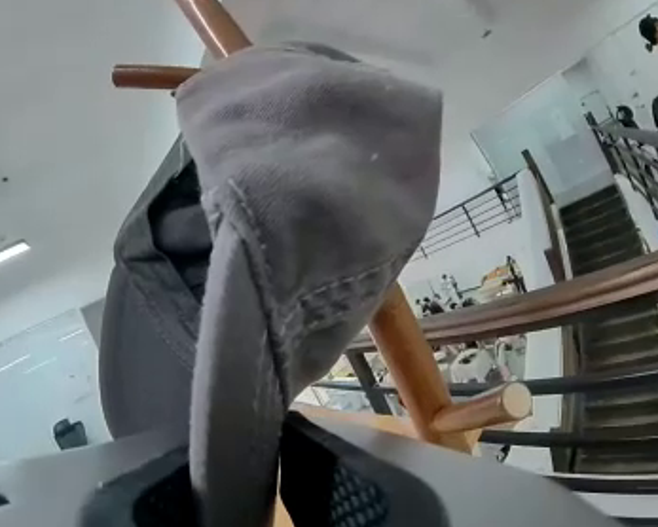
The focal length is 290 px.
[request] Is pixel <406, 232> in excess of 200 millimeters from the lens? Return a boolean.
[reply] false
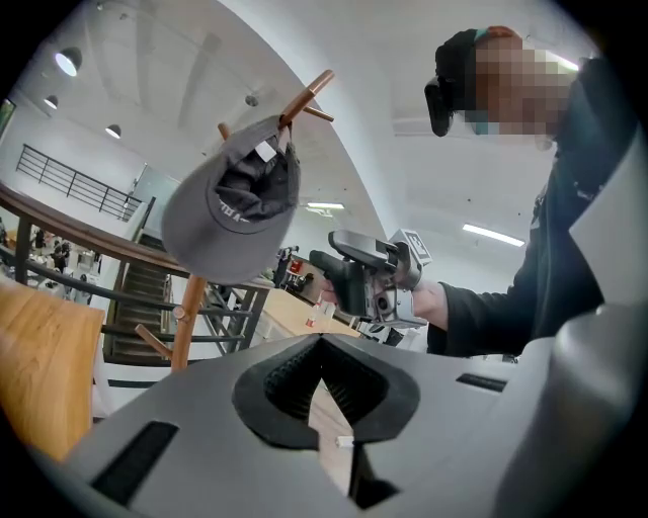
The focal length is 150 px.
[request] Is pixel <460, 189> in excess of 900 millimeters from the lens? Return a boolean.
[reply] true
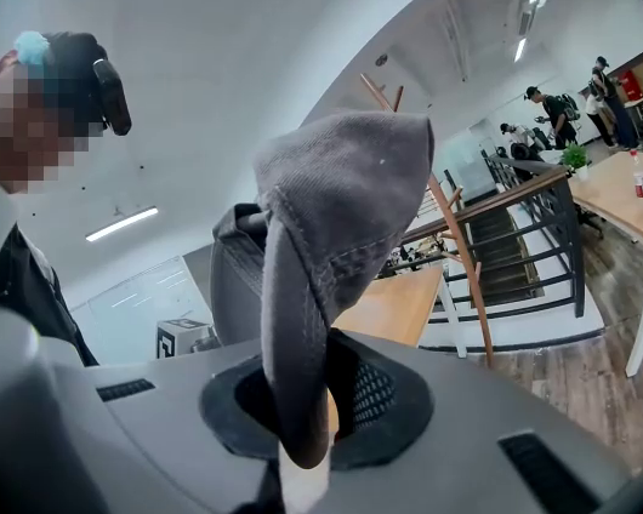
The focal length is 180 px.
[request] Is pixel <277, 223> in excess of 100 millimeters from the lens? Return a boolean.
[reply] false
